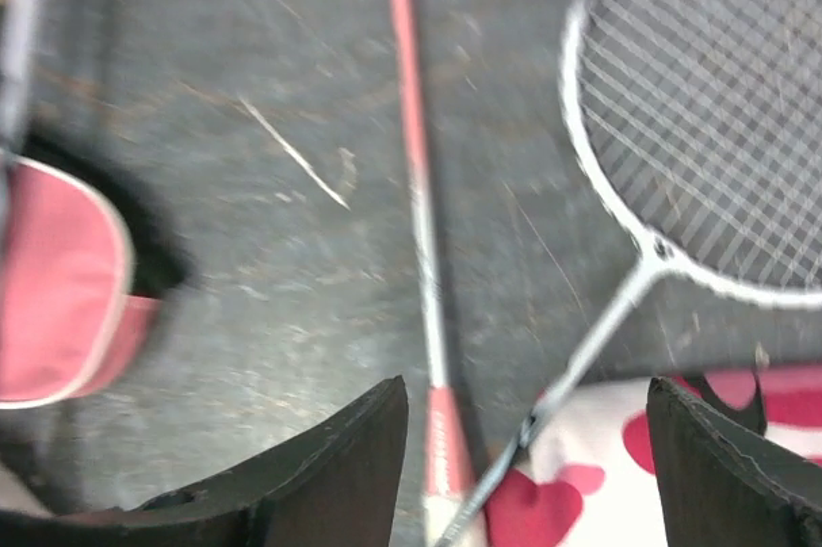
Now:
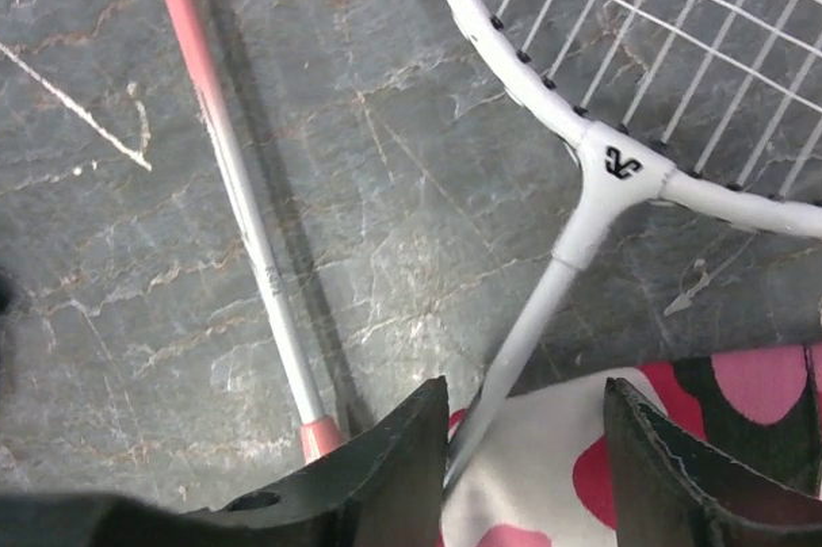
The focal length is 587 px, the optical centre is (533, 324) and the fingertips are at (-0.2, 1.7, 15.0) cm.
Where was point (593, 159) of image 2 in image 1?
[649, 246]
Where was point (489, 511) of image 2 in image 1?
[564, 452]
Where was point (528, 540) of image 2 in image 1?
[587, 475]
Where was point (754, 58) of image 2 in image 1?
[732, 210]
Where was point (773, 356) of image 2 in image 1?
[738, 374]
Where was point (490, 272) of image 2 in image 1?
[572, 308]
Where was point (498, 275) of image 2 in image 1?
[576, 310]
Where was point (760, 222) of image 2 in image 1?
[728, 293]
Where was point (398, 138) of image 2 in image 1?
[528, 218]
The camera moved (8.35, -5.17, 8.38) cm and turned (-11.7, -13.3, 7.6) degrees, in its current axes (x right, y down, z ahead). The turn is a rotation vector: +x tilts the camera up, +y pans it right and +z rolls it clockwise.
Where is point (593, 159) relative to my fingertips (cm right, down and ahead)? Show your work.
Same point in image 1: (649, 246)
Lens distortion: small
With the camera's turn undone = (649, 246) rotated by (11.7, 13.3, -7.6) degrees = (789, 80)
Parallax in x = 789 - 593 = 196 px
Pixels from centre = 789 - 533 = 256 px
Depth = (focal length · move right - pixels from centre · move ahead) / parallax = (587 · 8.35 - 256 · 8.38) / 196 = (4901.45 - 2145.28) / 196 = 2756.17 / 196 = 14.1 cm
Right of the camera = (x - centre x) · depth / focal length = (593 - 533) · 14.1 / 587 = 1.4 cm
Down from the camera = (y - centre y) · depth / focal length = (159 - 324) · 14.1 / 587 = -4.0 cm
Offset = (right, down, depth) - fingertips = (1.4, -4.0, 14.1) - (-0.2, 1.7, 15.0) = (1.6, -5.7, -0.9) cm
If I closed now, would that point be between the fingertips? no
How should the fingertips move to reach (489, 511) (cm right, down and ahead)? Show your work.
Same point in image 1: (564, 452)
Lens distortion: small
With the camera's turn undone = (564, 452) rotated by (11.7, 13.3, -7.6) degrees = (712, 318)
Parallax in x = 712 - 489 = 223 px
Pixels from centre = 712 - 533 = 179 px
Depth = (focal length · move right - pixels from centre · move ahead) / parallax = (587 · 8.35 - 179 · 8.38) / 223 = (4901.45 - 1500.02) / 223 = 3401.43 / 223 = 15.3 cm
Right of the camera = (x - centre x) · depth / focal length = (489 - 533) · 15.3 / 587 = -1.1 cm
Down from the camera = (y - centre y) · depth / focal length = (511 - 324) · 15.3 / 587 = 4.9 cm
Offset = (right, down, depth) - fingertips = (-1.1, 4.9, 15.3) - (-0.2, 1.7, 15.0) = (-0.9, 3.2, 0.3) cm
If I closed now, would that point be between the fingertips? no
